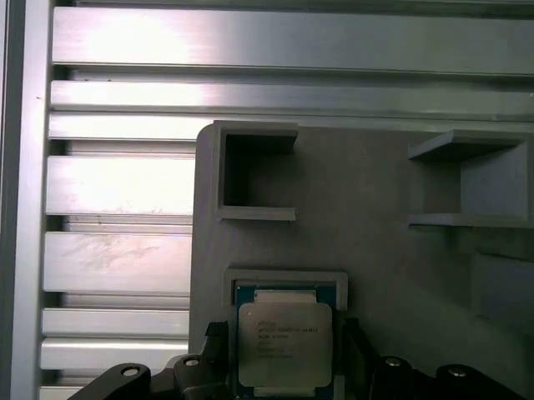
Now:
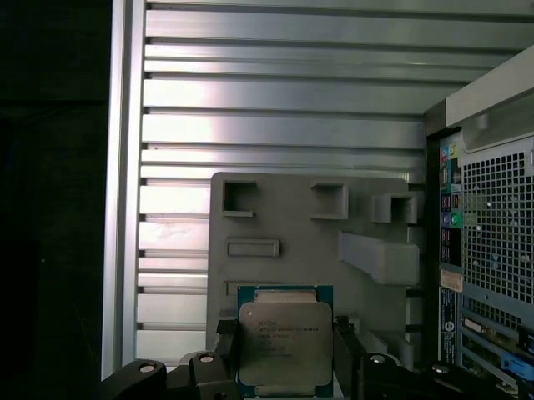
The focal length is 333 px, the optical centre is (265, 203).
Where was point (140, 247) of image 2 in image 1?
[46, 286]
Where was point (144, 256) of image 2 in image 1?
[57, 305]
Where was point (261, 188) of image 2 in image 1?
[305, 159]
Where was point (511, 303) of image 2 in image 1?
out of view
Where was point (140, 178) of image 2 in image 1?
[49, 141]
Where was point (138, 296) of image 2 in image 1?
[42, 390]
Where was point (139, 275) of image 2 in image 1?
[44, 345]
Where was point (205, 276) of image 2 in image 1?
[184, 348]
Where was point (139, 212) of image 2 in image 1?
[46, 211]
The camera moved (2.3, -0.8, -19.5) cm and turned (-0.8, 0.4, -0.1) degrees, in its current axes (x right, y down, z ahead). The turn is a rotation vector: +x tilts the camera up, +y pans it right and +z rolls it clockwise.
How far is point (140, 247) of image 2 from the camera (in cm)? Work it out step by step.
Same point in image 1: (46, 286)
Lens distortion: small
Corrected for the turn = (46, 286) rotated by (0.8, -0.4, 0.1) degrees = (43, 281)
Parallax in x = 43 − 140 = -97 px
Pixels from centre = 43 − 265 = -222 px
Depth = (focal length × move right − pixels from centre × move ahead) / parallax = (333 × 2.3 − (-222) × (-19.5)) / (-97) = (765.9 − 4329) / (-97) = -3563.1 / (-97) = 36.7 cm
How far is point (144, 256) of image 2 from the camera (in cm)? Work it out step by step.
Same point in image 1: (57, 305)
Lens distortion: small
Corrected for the turn = (57, 305) rotated by (0.8, -0.4, 0.1) degrees = (54, 300)
Parallax in x = 54 − 144 = -90 px
Pixels from centre = 54 − 265 = -211 px
Depth = (focal length × move right − pixels from centre × move ahead) / parallax = (333 × 2.3 − (-211) × (-19.5)) / (-90) = (765.9 − 4114.5) / (-90) = -3348.6 / (-90) = 37.2 cm
